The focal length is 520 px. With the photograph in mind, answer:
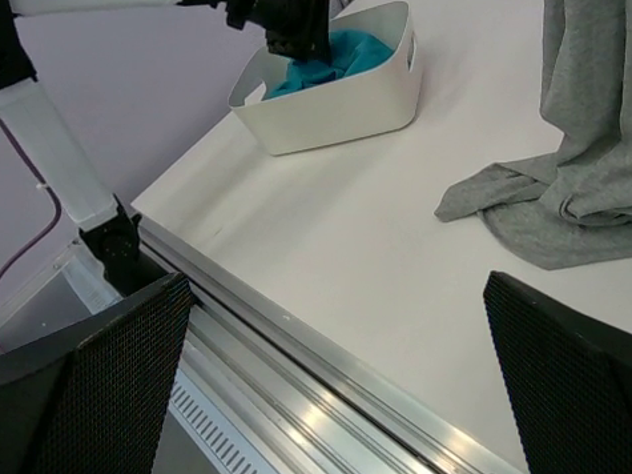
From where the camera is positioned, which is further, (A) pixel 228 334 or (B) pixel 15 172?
(B) pixel 15 172

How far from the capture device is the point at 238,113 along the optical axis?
2.660ft

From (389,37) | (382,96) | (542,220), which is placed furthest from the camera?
(389,37)

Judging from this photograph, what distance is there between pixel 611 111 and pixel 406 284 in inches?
10.59

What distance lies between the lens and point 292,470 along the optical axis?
1.642 ft

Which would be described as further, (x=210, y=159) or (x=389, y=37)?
(x=210, y=159)

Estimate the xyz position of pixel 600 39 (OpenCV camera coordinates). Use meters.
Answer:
(0.226, -0.157, 0.394)

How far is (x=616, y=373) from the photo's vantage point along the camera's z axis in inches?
3.08

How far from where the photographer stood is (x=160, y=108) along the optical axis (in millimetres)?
1022

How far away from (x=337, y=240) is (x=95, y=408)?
59.0 centimetres

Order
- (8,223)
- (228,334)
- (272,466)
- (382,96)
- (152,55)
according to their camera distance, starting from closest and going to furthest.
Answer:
1. (272,466)
2. (228,334)
3. (382,96)
4. (8,223)
5. (152,55)

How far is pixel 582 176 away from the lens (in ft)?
1.640

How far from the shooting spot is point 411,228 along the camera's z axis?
0.636 m

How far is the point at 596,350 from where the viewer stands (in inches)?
3.37

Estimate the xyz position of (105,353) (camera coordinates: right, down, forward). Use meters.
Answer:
(-0.040, 0.022, 0.101)

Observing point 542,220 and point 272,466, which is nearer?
point 272,466

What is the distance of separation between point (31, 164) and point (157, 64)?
1.497 feet

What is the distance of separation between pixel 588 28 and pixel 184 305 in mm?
392

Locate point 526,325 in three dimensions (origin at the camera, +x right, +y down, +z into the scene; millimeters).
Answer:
(48, 20, 116)

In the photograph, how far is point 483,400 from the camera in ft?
1.516

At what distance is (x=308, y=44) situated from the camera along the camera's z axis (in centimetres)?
72.9

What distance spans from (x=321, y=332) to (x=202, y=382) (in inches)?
6.08

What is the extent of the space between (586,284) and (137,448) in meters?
0.475
